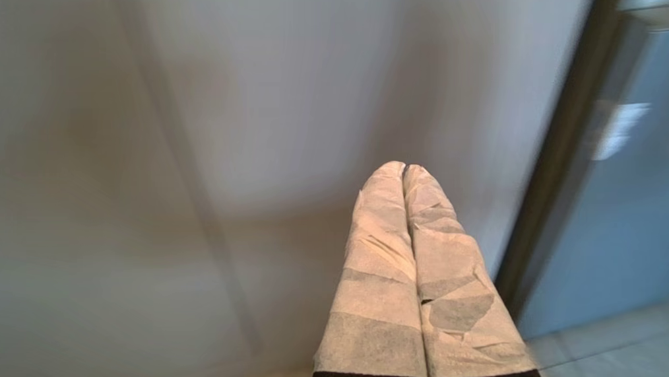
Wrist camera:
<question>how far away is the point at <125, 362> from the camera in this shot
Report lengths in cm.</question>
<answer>80.6</answer>
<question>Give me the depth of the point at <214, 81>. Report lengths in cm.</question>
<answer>49.0</answer>
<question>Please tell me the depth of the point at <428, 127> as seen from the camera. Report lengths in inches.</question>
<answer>24.0</answer>
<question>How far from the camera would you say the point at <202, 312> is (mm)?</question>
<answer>760</answer>
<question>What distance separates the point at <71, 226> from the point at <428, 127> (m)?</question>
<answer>0.488</answer>
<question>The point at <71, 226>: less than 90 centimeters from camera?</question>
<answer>yes</answer>
